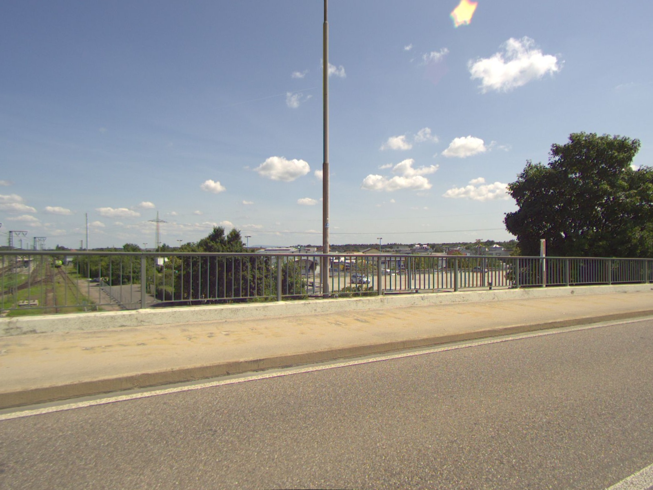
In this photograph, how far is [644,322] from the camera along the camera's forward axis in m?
8.41

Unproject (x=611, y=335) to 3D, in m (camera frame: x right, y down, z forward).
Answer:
(5.01, 1.53, 7.25)

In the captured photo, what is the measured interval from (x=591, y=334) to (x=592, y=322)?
1.31 m

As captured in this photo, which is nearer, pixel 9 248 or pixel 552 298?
pixel 9 248

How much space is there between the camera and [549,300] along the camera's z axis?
10297 mm

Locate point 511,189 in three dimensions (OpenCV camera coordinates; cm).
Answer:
(1154, -332, 2565)

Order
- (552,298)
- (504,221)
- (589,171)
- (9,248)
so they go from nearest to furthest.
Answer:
1. (9,248)
2. (552,298)
3. (589,171)
4. (504,221)

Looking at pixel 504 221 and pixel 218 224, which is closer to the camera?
pixel 504 221

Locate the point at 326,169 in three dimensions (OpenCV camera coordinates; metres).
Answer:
(-0.01, -1.59, 8.84)

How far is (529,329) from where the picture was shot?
24.3 ft

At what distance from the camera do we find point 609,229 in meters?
23.1

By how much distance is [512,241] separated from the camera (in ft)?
90.3

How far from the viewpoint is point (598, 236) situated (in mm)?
21541

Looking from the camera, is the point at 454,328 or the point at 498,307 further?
the point at 498,307

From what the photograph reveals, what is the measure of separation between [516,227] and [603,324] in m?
18.1

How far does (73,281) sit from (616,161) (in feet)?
84.7

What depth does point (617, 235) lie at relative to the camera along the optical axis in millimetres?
20666

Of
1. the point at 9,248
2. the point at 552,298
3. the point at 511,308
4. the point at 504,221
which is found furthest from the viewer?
the point at 504,221

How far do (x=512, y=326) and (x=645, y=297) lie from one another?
23.2 feet

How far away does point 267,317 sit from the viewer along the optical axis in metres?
7.03

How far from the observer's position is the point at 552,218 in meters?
23.4

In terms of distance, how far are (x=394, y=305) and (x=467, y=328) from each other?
2.21 m

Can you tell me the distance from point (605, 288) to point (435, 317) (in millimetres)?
9500
